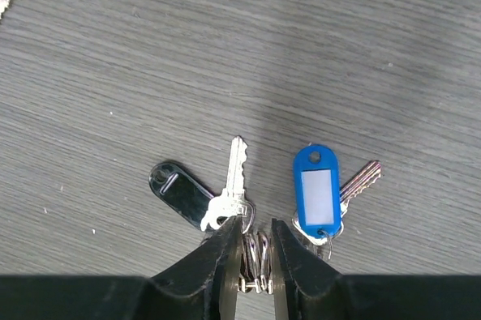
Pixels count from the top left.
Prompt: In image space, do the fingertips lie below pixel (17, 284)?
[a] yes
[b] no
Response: [b]

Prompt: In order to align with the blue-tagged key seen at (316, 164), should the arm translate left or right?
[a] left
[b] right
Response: [b]

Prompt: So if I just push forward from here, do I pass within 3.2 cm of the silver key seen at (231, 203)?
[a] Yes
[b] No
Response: [a]

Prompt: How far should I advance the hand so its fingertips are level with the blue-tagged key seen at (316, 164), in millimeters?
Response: 27 mm

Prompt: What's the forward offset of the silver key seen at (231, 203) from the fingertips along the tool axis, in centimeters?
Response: 2.2 cm

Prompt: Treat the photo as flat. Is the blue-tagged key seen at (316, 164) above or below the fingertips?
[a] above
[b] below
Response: [a]

